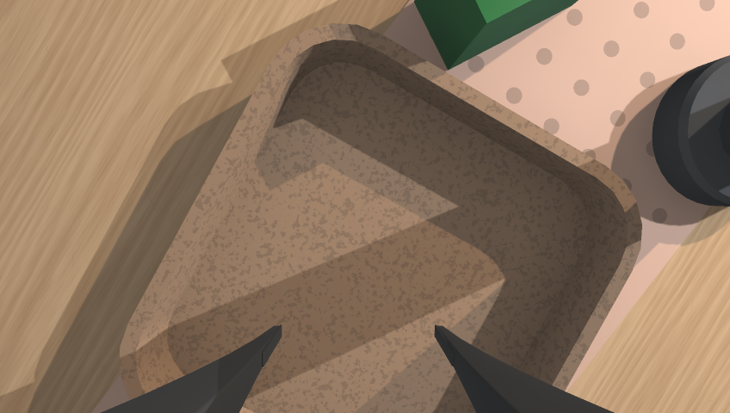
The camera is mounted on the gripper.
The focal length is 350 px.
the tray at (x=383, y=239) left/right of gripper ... right
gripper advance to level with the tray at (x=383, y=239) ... 6.3 cm
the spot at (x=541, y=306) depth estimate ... 21.5 cm
